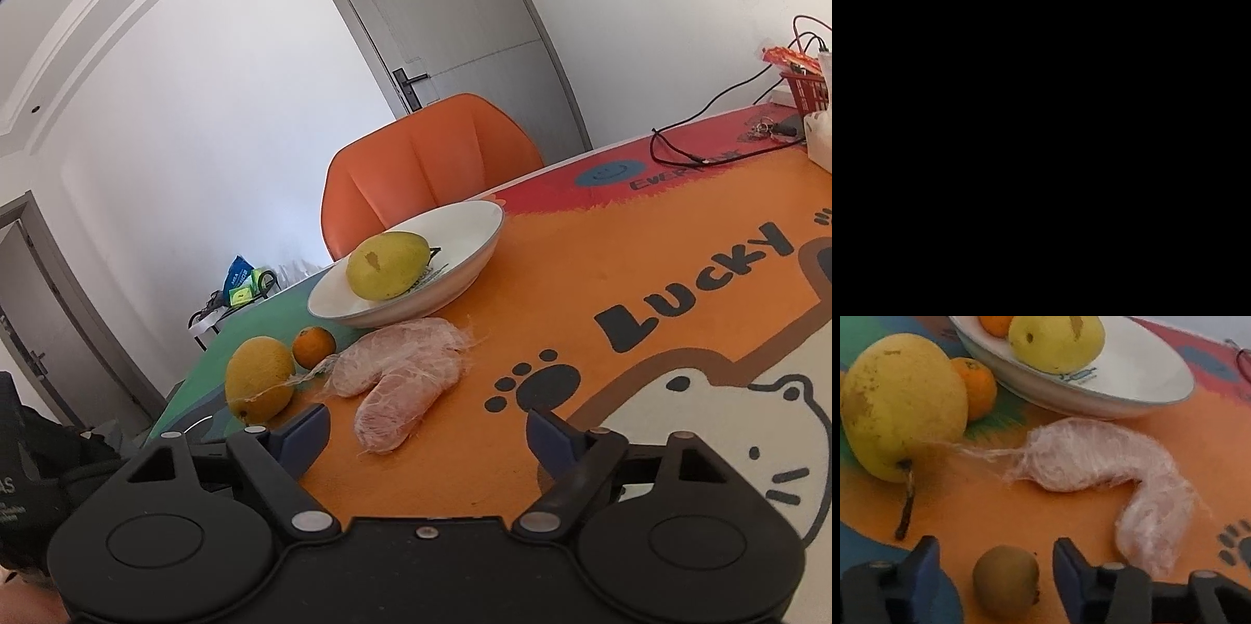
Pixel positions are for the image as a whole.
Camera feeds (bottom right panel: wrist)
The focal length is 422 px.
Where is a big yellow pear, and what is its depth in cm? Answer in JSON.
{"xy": [901, 404], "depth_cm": 16.7}
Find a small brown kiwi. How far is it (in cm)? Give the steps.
Position in the image: (1006, 580)
Edge pixels: (972, 583), (1039, 583)
Apparent span = 1039 - 972 = 67 px
True span ~ 2.5 cm
Depth = focal length * true span / apparent span = 422 * 2.5 / 67 = 15.7 cm
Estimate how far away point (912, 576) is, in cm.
10.3
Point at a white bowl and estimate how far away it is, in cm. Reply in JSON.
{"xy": [1145, 375], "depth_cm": 34.0}
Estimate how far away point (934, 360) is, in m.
0.185
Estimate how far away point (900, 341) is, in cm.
18.6
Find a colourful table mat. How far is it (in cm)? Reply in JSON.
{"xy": [1230, 454], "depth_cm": 31.0}
